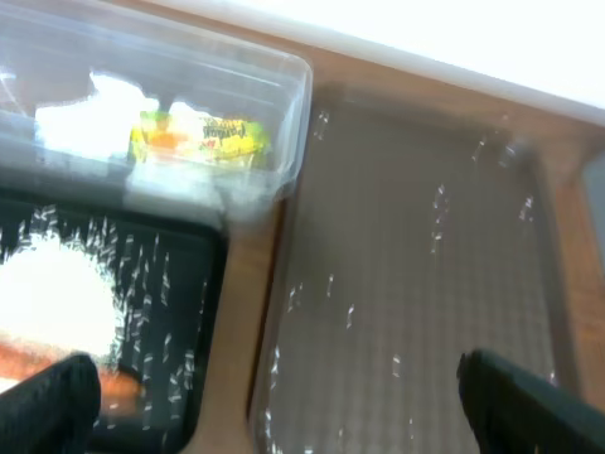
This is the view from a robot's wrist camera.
more remote of point [567, 183] and point [98, 424]: point [567, 183]
nearest pick (point [426, 426], point [548, 158]): point [426, 426]
front-most of point [327, 37], point [73, 115]: point [73, 115]
point [130, 59] depth (from camera): 36.5cm
point [327, 37] distance from point [98, 424]: 49.3cm
